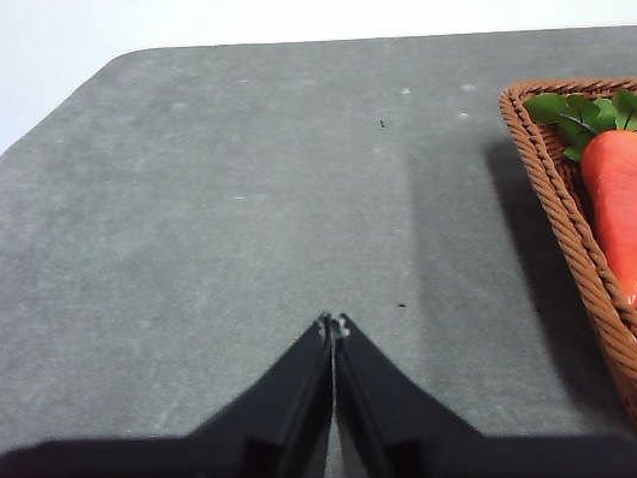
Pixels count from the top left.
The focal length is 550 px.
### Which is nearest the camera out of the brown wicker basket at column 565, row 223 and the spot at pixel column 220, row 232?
The brown wicker basket at column 565, row 223 is the nearer one.

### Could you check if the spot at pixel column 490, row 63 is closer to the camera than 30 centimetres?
No

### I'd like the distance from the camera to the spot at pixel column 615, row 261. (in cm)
Close to 27.8 centimetres.

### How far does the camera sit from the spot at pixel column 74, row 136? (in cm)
Roughly 51.4 centimetres from the viewpoint.

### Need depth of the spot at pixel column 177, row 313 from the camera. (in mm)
I'd estimate 308 millimetres.

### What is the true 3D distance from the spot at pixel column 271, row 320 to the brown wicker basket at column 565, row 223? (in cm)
About 15.8 centimetres.

